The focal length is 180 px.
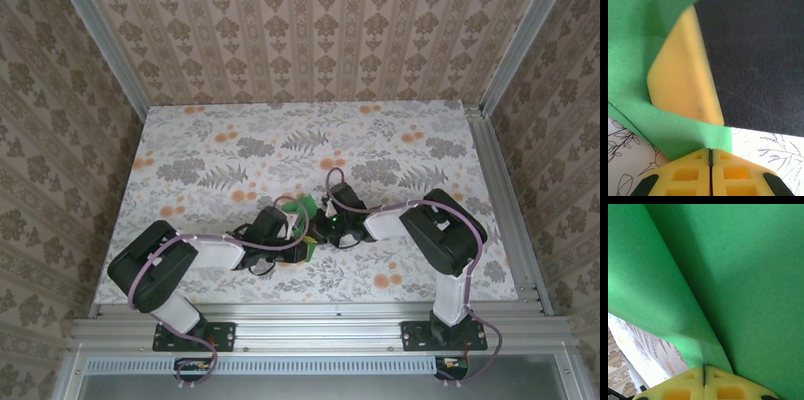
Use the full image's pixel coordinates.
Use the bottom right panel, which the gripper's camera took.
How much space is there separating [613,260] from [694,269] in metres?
0.029

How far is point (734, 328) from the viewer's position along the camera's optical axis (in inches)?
2.65

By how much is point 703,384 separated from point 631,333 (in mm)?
228

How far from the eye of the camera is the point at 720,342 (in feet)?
0.257

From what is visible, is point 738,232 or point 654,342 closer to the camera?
point 738,232

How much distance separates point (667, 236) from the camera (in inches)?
2.97

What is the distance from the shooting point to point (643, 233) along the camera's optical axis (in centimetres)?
5.7

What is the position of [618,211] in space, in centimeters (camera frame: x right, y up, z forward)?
(-2.5, 2.6, 5.1)

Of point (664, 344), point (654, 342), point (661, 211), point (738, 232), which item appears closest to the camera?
point (738, 232)

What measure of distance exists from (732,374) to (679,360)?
0.222 feet

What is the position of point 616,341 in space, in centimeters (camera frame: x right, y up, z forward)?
(-29.0, -12.9, 57.1)

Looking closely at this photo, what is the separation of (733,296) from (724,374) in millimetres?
38

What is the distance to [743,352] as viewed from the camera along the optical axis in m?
0.069

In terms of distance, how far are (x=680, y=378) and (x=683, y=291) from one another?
37 mm

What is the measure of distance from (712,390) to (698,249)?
0.052m

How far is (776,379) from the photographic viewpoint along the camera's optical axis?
61mm

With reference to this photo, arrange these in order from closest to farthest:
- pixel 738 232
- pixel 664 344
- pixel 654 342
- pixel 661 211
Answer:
pixel 738 232 → pixel 661 211 → pixel 664 344 → pixel 654 342

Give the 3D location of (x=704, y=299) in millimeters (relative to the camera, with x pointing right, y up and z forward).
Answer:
(-1, 1, 74)

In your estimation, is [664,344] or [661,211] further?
[664,344]

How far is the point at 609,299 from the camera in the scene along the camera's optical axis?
0.061 metres

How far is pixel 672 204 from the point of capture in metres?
0.065

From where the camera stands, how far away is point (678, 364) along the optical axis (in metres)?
0.144

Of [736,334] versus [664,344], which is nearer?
[736,334]
